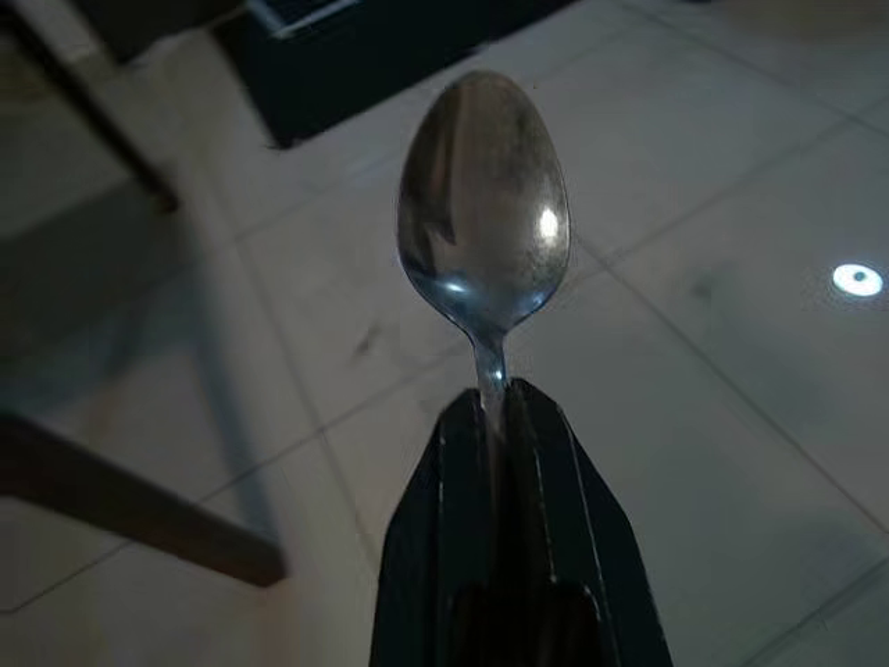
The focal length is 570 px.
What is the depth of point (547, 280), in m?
0.124
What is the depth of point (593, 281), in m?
0.952
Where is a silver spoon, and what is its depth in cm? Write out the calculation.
Location: (482, 202)
Opposite edges: (418, 291), (554, 291)
Apparent size = 554 - 418 = 136 px
Physical size ≈ 3.0 cm
Depth = focal length × physical size / apparent size = 570 × 3.0 / 136 = 12.6 cm
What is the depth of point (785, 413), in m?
0.764
